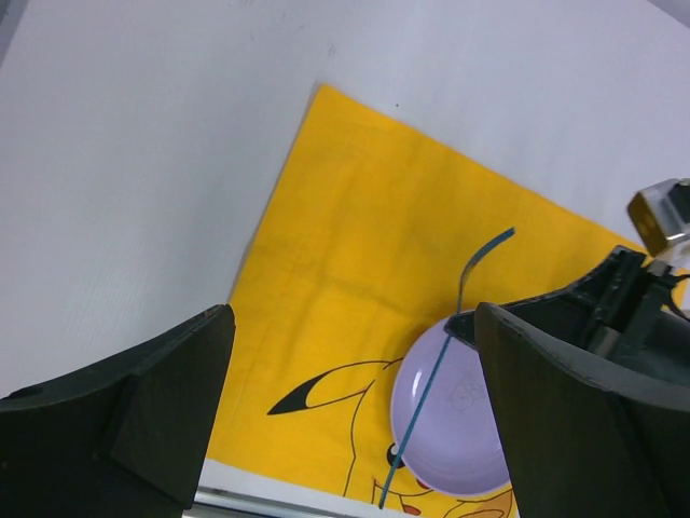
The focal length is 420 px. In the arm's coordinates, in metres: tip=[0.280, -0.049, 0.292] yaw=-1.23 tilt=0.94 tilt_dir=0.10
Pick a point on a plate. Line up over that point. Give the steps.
Plate: pixel (454, 452)
Spot straight below the gripper: (272, 288)
Gap right in the picture ~ 0.196 m
Gap up in the picture ~ -0.183 m
Picture right, in the arm's axes = (cos(yaw), sin(yaw)) = (cos(-1.23), sin(-1.23)) = (0.334, -0.942)
Picture up, in the arm's axes = (-sin(yaw), cos(yaw)) = (0.942, 0.334)
Move = gap right * picture right + gap up * picture up = 0.196 * (0.334, -0.942) + (-0.183) * (0.942, 0.334) = (-0.107, -0.246) m
New position = tip + move = (0.280, -0.049) + (-0.107, -0.246) = (0.173, -0.295) m
Distance to move = sqrt((-0.107)**2 + (-0.246)**2) = 0.268 m
Lined up to begin with (within 0.02 m)? 0.268 >= 0.02, so no
